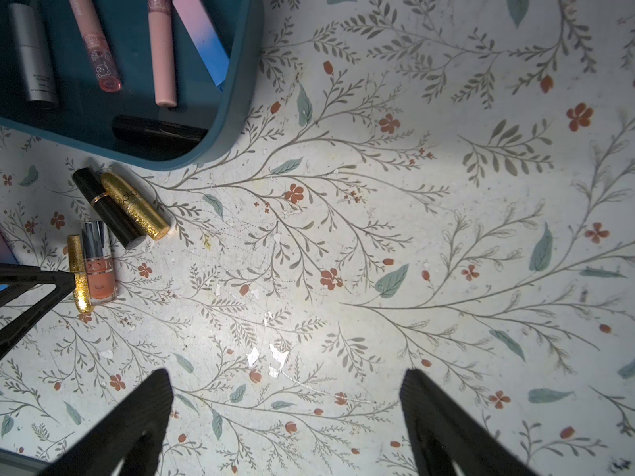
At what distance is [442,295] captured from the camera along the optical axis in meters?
0.232

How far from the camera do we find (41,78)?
0.667 feet

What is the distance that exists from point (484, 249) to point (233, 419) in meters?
0.270

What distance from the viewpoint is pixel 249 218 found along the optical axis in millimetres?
233

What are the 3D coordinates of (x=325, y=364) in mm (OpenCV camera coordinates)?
(6, 107, 247)

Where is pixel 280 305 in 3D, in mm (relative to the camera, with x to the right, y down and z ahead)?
(-35, 57, 242)

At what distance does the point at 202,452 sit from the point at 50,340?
200mm

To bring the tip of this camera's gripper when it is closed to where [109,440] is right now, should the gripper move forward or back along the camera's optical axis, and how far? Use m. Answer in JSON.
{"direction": "back", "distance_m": 0.035}

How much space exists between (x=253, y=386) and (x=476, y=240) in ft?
0.753

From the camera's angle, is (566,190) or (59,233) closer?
(566,190)

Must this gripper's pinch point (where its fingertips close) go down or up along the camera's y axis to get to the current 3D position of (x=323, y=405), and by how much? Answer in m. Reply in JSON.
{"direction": "down", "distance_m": 0.096}

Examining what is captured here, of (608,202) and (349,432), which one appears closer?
(608,202)

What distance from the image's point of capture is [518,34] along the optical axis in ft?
0.668

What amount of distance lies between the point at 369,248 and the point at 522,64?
164 millimetres

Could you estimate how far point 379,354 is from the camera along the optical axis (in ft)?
0.794

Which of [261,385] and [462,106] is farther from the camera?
[261,385]

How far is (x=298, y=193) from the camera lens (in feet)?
0.749

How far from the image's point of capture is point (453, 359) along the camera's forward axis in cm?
23.8

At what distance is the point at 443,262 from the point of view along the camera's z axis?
0.228 meters

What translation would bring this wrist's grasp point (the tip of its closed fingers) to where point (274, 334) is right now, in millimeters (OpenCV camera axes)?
(-32, 34, 150)

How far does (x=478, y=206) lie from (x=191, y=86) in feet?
0.822

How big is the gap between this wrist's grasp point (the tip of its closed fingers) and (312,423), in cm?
19.6

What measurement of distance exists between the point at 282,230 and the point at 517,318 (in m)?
0.200

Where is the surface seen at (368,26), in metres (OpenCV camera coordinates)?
(0.038, -0.152, 0.208)

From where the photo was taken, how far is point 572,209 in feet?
0.713
